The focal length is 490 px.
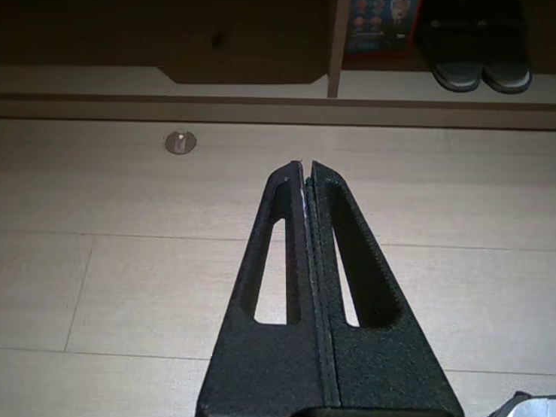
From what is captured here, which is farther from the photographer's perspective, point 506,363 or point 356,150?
point 356,150

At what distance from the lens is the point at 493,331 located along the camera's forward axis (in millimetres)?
744

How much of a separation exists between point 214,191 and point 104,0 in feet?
1.617

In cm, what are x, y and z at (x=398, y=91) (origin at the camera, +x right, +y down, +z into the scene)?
(22.1, -21.6, 89.9)

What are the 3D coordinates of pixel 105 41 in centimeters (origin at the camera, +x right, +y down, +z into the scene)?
(-34.6, -33.5, 95.7)

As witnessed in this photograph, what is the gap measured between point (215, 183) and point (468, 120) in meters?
0.487

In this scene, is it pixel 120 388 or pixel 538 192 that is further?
pixel 538 192

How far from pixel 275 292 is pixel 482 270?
13.43 inches

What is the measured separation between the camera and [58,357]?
2.377 ft

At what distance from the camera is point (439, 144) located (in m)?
0.920

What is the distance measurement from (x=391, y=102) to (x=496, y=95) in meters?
0.190

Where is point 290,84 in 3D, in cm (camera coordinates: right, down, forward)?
(2.3, -23.1, 90.4)

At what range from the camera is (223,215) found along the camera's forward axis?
0.849m

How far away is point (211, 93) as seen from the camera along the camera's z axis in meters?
0.899

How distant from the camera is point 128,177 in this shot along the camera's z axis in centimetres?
89.0

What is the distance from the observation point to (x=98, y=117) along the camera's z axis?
37.30 inches

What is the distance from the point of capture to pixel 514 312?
759mm

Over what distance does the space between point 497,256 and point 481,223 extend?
0.203ft

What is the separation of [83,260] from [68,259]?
0.089 feet

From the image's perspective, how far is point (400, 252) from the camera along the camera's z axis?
2.653 ft
